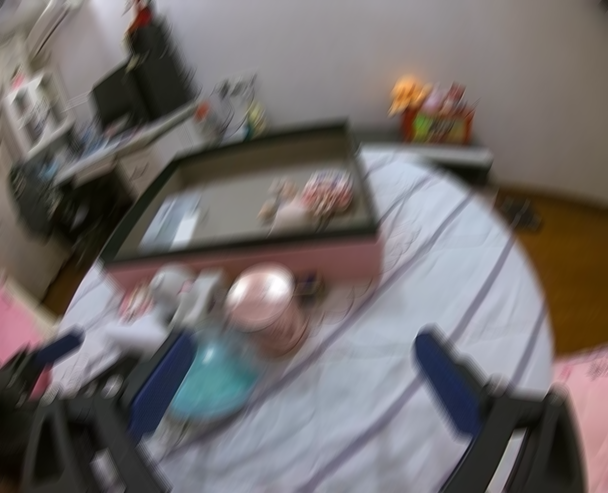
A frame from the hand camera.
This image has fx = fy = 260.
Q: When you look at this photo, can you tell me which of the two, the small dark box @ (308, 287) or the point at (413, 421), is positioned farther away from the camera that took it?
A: The small dark box @ (308, 287)
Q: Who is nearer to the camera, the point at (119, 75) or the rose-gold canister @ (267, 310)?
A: The rose-gold canister @ (267, 310)
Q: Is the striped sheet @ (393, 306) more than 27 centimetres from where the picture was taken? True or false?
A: False
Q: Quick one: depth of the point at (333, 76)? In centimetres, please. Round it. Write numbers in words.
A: One hundred eleven centimetres
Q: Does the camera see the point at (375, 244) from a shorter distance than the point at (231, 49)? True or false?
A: True
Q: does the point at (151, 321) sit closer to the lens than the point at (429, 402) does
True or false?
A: False
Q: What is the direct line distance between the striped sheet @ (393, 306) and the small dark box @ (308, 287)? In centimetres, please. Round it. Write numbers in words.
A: Six centimetres
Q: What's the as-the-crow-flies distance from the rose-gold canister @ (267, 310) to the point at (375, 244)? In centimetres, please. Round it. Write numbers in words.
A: Nine centimetres
